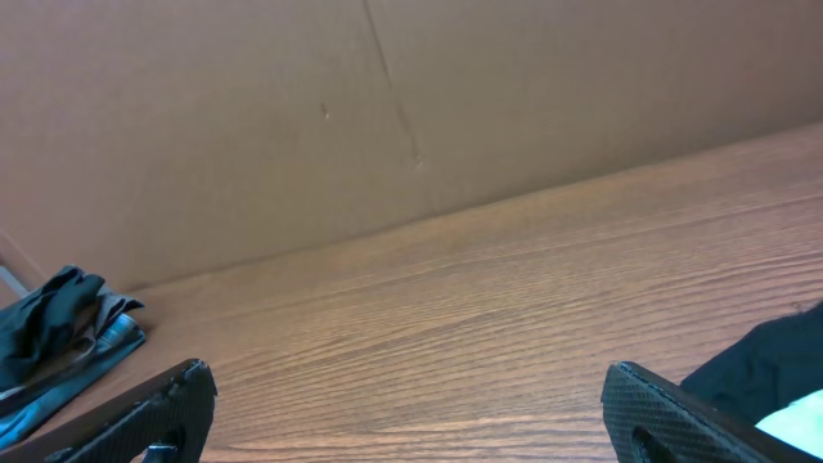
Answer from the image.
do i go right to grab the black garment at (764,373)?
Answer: Yes
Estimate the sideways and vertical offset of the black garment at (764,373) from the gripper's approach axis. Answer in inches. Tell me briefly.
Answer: It's 8.4 inches right and 4.4 inches down.
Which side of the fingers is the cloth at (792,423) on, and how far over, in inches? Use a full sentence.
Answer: To line the gripper up with the cloth at (792,423), it needs to move 8.0 inches right.
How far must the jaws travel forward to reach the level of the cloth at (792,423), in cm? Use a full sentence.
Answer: Along the tool axis, the cloth at (792,423) sits beyond the tool tip by 8.6 centimeters.
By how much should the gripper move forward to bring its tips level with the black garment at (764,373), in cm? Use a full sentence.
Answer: The approach depth from the fingertips to the black garment at (764,373) is about 12.0 centimeters.
